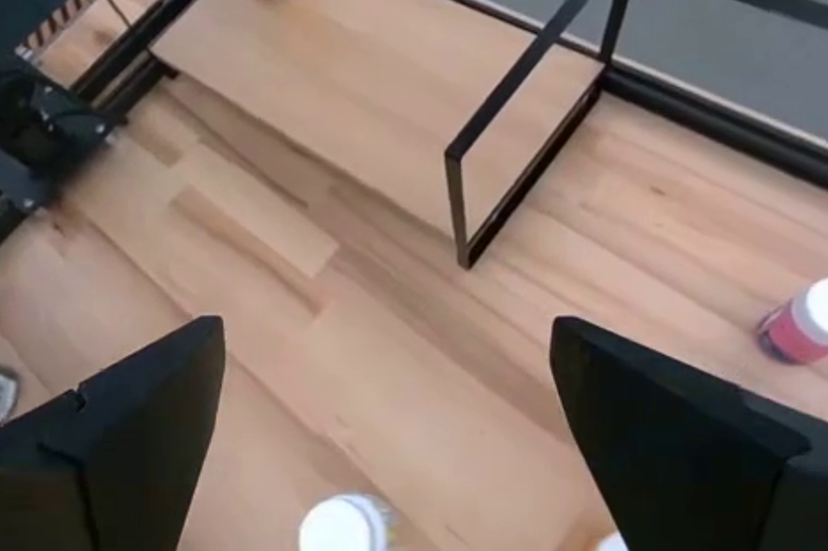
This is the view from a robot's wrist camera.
Prompt: right shift needed to reach the pink-capped bottle seen at 823,323?
A) No
B) Yes
Response: B

Prompt: depth of the pink-capped bottle seen at 823,323
A) 0.149 m
B) 0.333 m
C) 0.223 m
Response: B

